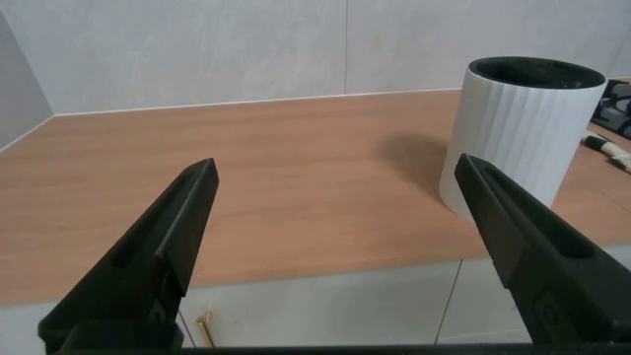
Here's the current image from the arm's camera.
I need to know: is the spot @ 518,133 over 15 cm from the camera? Yes or no?

Yes

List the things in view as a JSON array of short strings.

["black gripper fingers", "white ribbed cylindrical container", "wood-toned surface", "pale wall", "white panels below the surface", "black and white object", "dark patterned object", "small gold-coloured object"]

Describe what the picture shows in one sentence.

Two dark gripper fingers reach toward a wood-toned surface with a white ribbed cylindrical container with a dark opening on the right, in front of a pale wall.

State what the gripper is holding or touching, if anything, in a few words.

Nothing; the gripper is empty.

